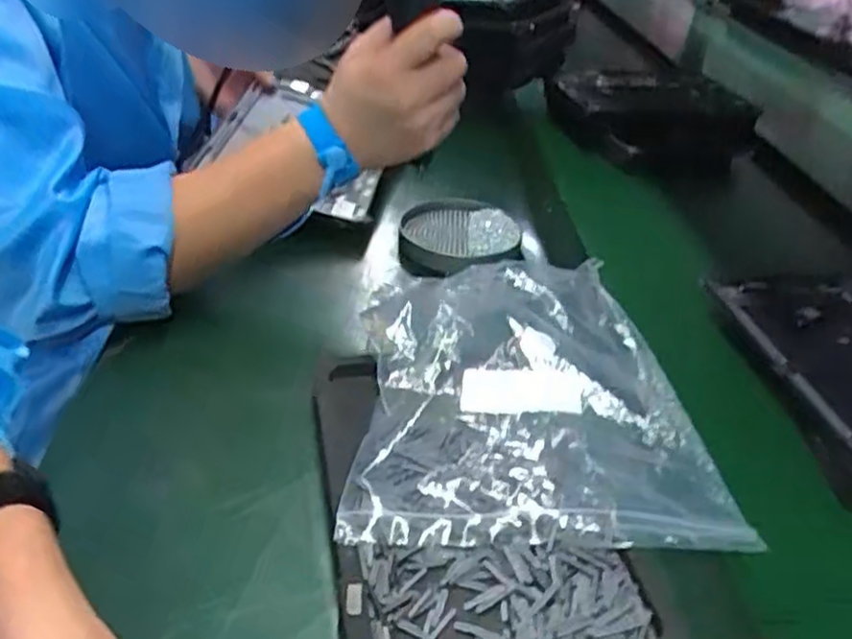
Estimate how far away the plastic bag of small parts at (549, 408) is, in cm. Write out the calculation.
Opposite edges: (334, 535), (762, 538)
Physical span ≈ 28.4 cm
Apparent span = √((762 − 334)² + (538 − 535)²) = 428 px
Focal length ≈ 750 px
Depth = focal length × physical span ÷ apparent span = 750 × 28.4 ÷ 428 = 49.8 cm
